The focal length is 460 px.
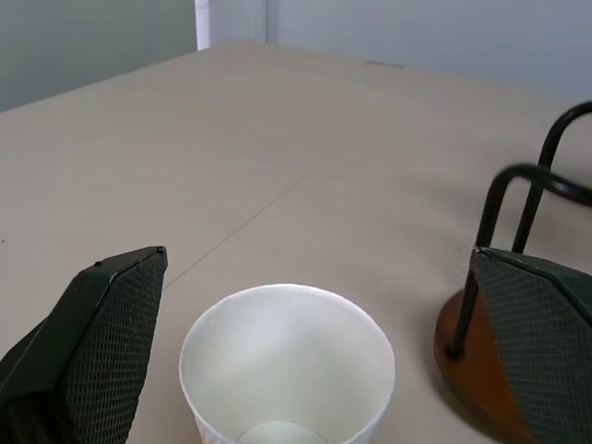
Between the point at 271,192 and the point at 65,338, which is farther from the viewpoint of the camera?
the point at 271,192

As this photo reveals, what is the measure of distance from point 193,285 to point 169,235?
6.2 centimetres

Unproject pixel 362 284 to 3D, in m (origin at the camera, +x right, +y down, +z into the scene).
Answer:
(0.044, 0.042, 0.308)

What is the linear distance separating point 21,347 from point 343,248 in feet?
0.946

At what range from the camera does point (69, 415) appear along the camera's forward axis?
59 millimetres

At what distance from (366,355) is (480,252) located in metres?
0.085

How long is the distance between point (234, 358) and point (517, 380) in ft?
0.408

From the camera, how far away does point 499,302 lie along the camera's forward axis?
95 millimetres

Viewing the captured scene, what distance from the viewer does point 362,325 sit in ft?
0.580

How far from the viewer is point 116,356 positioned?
0.073 metres

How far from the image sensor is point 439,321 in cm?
27.0

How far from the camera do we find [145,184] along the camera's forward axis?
41.5 centimetres

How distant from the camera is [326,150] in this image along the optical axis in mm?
480

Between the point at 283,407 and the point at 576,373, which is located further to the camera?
the point at 283,407

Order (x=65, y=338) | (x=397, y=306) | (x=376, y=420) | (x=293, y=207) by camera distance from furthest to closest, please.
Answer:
(x=293, y=207), (x=397, y=306), (x=376, y=420), (x=65, y=338)

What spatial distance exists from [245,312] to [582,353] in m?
0.134

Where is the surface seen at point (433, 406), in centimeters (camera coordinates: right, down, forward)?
(7.0, 9.4, 23.6)

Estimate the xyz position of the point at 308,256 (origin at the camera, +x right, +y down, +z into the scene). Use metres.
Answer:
(0.009, 0.025, 0.333)

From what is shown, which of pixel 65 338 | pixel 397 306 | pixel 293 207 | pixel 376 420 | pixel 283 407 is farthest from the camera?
pixel 293 207

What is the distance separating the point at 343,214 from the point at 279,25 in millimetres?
744

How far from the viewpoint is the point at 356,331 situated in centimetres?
17.9

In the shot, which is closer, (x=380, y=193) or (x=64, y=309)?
(x=64, y=309)

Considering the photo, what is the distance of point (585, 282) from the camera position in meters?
0.078
